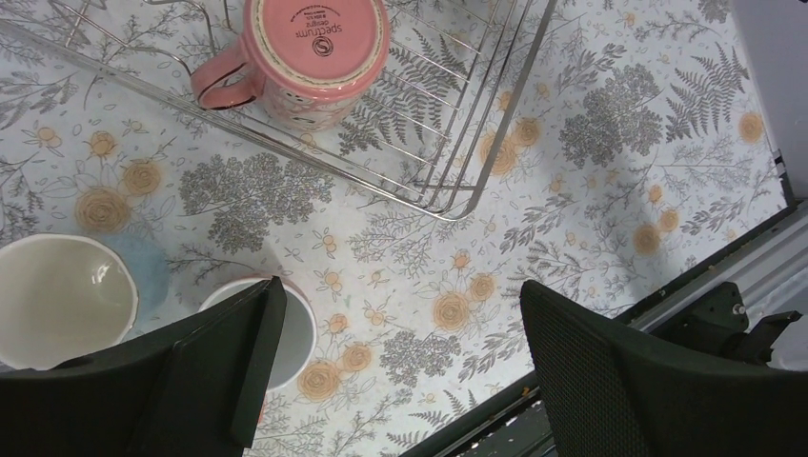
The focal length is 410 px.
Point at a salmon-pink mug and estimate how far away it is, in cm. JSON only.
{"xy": [307, 52], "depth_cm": 23.8}
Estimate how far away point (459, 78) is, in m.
0.416
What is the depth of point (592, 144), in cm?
46.2
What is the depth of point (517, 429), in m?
0.453
